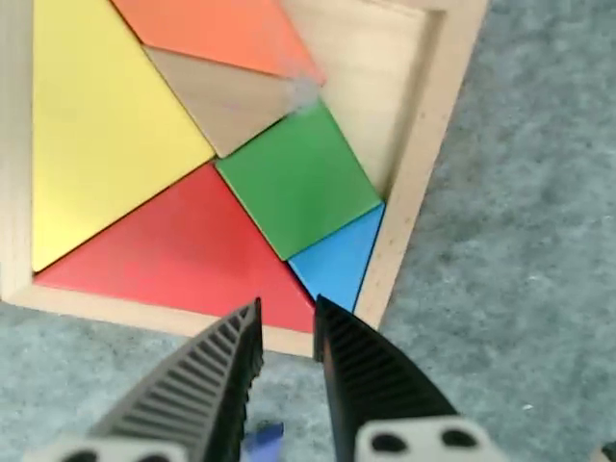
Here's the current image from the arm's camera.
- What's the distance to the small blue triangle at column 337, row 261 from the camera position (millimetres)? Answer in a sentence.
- The camera sees the small blue triangle at column 337, row 261 at a depth of 140 mm.
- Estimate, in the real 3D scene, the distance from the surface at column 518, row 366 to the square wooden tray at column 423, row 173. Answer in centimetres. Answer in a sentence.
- The real-world distance between the surface at column 518, row 366 and the square wooden tray at column 423, row 173 is approximately 10.3 cm.
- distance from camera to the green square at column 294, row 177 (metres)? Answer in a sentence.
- The green square at column 294, row 177 has a depth from the camera of 0.124 m.
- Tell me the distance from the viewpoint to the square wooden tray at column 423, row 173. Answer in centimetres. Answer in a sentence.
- Looking through the camera, the square wooden tray at column 423, row 173 is about 12.4 cm away.
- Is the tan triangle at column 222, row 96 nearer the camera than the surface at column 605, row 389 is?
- yes
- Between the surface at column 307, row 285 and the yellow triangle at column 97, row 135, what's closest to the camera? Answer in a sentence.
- Comparing how far the surface at column 307, row 285 and the yellow triangle at column 97, row 135 are from the camera, the nearer is the yellow triangle at column 97, row 135.
